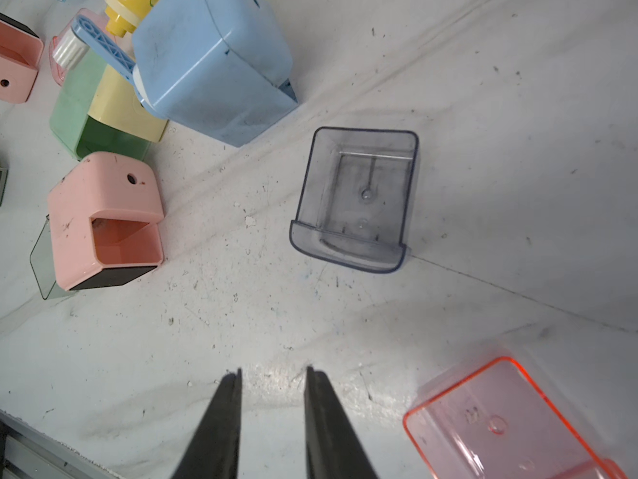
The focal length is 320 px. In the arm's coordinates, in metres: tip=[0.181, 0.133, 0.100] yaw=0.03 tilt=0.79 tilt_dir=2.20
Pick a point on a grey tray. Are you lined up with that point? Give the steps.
Grey tray: pixel (358, 199)
Going straight down, the gripper lands at: (359, 332)
Error right in the image ≈ 0.003 m
Error up in the image ≈ 0.066 m
Image right, in the arm's axes = (cos(yaw), sin(yaw)) = (cos(0.03), sin(0.03)) = (1.000, 0.030)
Image up, in the arm's axes = (-sin(yaw), cos(yaw)) = (-0.030, 1.000)
Move = error right * image right + error up * image up = 0.003 * (1.000, 0.030) + 0.066 * (-0.030, 1.000) = (0.001, 0.066) m
New position = tip + move = (0.181, 0.133) + (0.001, 0.066) = (0.182, 0.199) m
Distance to move = sqrt(0.001^2 + 0.066^2) = 0.066 m
Lined up (within 0.02 m)? 0.066 >= 0.02, so no
